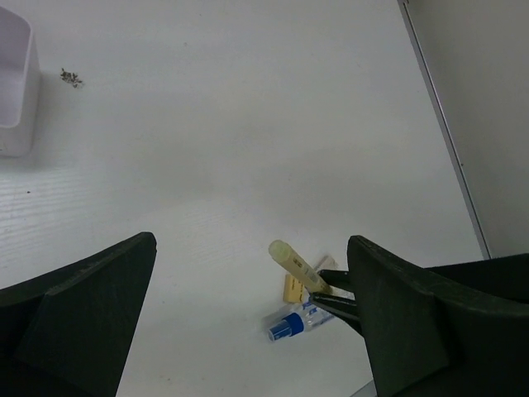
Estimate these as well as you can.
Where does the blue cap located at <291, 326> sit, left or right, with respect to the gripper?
right
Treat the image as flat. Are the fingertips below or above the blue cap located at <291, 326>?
above
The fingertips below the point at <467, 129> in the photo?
yes
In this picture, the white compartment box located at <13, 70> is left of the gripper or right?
left
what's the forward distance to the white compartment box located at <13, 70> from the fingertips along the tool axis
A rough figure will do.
0.20 m
